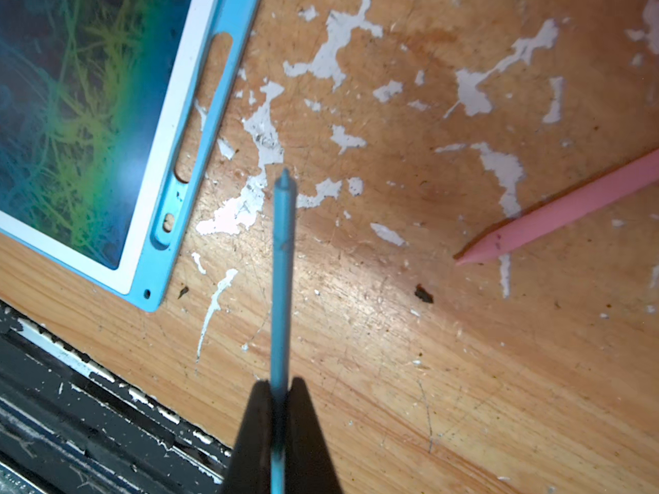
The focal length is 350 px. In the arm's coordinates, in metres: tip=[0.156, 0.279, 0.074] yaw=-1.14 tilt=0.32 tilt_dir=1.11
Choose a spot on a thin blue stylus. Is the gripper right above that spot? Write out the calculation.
Thin blue stylus: pixel (282, 270)
Going straight down, the gripper lands at: (310, 296)
Offset right in the image ≈ 0.001 m
Offset up in the image ≈ 0.039 m
Image right, in the arm's axes = (cos(yaw), sin(yaw)) = (cos(-1.14), sin(-1.14)) = (0.418, -0.909)
Image up, in the arm's axes = (-sin(yaw), cos(yaw)) = (0.909, 0.418)
Move = offset right × image right + offset up × image up = 0.001 × (0.418, -0.909) + 0.039 × (0.909, 0.418) = (0.036, 0.015) m
Target = tip + move = (0.156, 0.279) + (0.036, 0.015) = (0.192, 0.294) m
Length of the move = √(0.036² + 0.015²) = 0.039 m
Lined up (within 0.02 m)? 0.039 ≥ 0.02, so no
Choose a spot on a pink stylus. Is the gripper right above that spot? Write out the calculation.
Pink stylus: pixel (635, 176)
Going straight down, the gripper lands at: (310, 296)
Offset right in the image ≈ 0.110 m
Offset up in the image ≈ 0.054 m
Image right, in the arm's axes = (cos(yaw), sin(yaw)) = (cos(-1.14), sin(-1.14)) = (0.418, -0.909)
Image up, in the arm's axes = (-sin(yaw), cos(yaw)) = (0.909, 0.418)
Move = offset right × image right + offset up × image up = 0.110 × (0.418, -0.909) + 0.054 × (0.909, 0.418) = (0.095, -0.077) m
Target = tip + move = (0.156, 0.279) + (0.095, -0.077) = (0.251, 0.202) m
Length of the move = √(0.095² + (-0.077)²) = 0.122 m
Lined up (within 0.02 m)? 0.122 ≥ 0.02, so no
